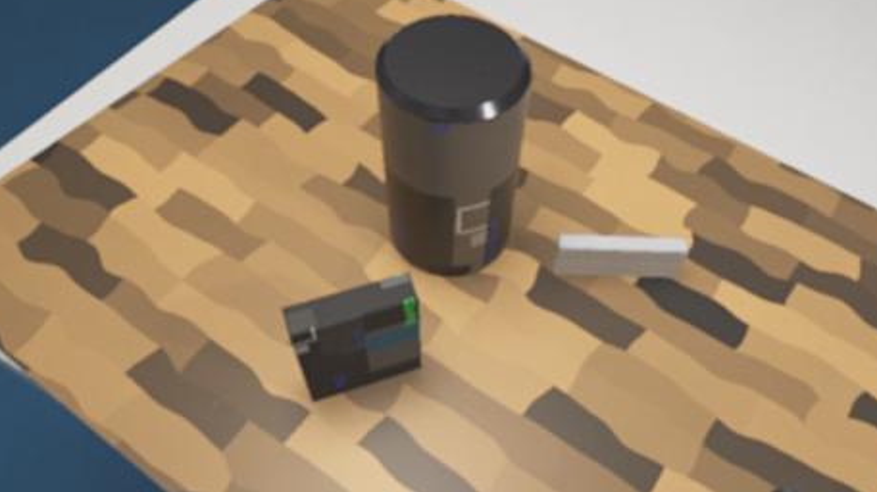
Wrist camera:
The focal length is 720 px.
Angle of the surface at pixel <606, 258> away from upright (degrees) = 2
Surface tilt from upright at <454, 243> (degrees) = 0
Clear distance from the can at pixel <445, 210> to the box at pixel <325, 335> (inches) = 1.5
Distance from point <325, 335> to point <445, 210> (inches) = 3.1
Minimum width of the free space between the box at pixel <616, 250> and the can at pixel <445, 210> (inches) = 1.0
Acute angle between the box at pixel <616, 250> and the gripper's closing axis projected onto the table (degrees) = 0
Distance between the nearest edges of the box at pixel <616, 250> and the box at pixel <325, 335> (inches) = 3.3
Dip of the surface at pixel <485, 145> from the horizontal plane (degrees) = 90
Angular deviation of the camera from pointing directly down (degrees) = 35
